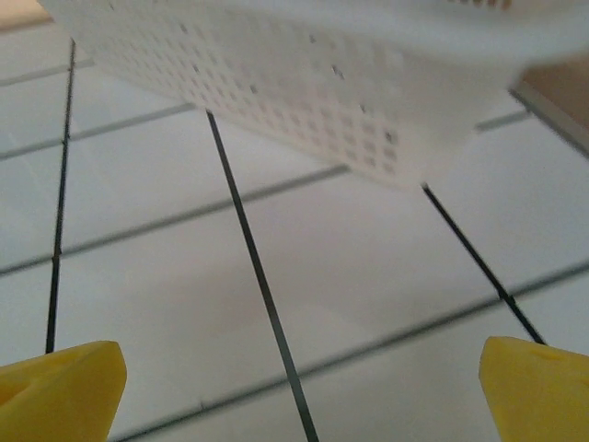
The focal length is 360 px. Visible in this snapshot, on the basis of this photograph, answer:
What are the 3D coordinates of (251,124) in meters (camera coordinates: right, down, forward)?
(-0.027, -0.062, 0.227)

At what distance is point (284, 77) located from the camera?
0.161 m

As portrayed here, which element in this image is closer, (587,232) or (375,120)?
(375,120)

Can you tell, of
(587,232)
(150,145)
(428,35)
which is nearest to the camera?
(428,35)

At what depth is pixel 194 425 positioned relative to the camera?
0.139 meters

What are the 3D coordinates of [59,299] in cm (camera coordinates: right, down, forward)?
(-11.5, 3.7, 17.7)

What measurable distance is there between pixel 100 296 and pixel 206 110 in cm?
14.0

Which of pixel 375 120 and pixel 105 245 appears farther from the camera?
pixel 105 245

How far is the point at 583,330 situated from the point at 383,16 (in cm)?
14.8

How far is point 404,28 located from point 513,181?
0.139 metres

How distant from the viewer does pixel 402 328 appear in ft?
0.511

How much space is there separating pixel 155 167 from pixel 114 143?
43mm

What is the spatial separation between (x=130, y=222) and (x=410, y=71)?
6.37 inches

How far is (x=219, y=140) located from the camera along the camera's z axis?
0.775ft

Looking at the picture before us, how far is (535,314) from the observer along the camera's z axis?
0.507 ft

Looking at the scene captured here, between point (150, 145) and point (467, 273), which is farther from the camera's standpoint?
point (150, 145)

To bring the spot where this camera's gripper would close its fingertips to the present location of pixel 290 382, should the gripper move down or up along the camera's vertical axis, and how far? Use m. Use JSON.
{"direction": "down", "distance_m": 0.029}

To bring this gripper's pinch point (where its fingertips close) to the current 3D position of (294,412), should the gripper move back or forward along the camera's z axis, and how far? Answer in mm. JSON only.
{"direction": "forward", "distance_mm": 47}

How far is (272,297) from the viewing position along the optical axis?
0.169 metres

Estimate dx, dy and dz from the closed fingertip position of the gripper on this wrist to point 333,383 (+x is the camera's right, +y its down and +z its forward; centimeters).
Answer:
(1.4, 2.9, 5.2)

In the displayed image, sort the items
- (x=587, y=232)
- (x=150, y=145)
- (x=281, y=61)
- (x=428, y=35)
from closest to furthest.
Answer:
(x=428, y=35), (x=281, y=61), (x=587, y=232), (x=150, y=145)

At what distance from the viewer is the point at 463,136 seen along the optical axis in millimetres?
147

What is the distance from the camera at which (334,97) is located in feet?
0.504

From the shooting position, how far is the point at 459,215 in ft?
0.615

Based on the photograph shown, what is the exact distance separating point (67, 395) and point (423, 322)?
13.2 centimetres

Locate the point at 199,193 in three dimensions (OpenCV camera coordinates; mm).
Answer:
(-55, -18, 210)

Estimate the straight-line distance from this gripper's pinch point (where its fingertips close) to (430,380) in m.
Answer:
0.077
